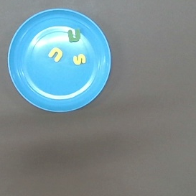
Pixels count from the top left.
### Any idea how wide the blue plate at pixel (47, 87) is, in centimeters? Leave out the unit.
19.7

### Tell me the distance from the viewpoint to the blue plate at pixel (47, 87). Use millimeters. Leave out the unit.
558

